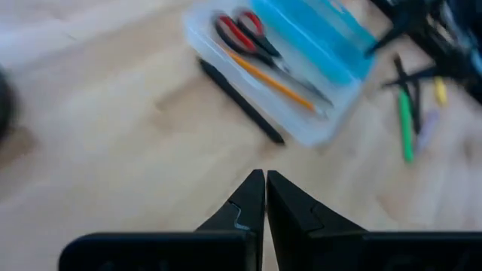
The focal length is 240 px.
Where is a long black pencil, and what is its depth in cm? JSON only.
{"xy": [212, 71], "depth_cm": 29.5}
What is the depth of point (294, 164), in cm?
28.8
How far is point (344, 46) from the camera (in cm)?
39.9
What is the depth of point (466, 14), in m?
0.232
